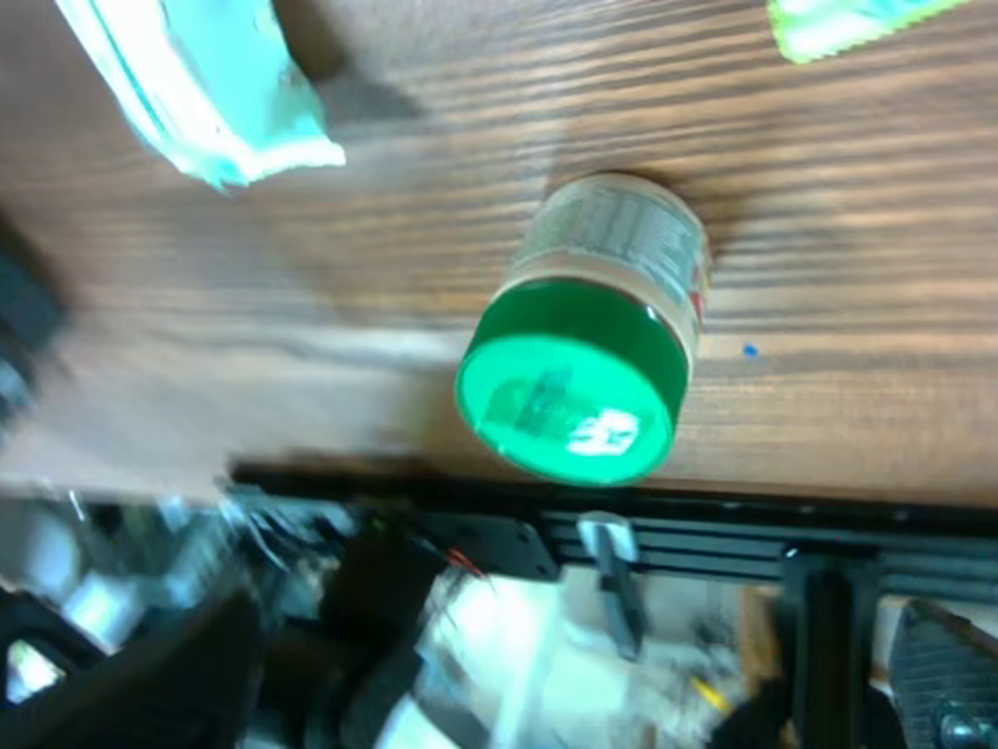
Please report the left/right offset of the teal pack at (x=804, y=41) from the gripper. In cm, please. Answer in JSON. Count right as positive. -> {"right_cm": 5.3}
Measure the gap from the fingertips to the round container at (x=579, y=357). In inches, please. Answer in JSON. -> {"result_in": 3.7}
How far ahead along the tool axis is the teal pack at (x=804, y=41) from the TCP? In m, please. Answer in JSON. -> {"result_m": 0.105}
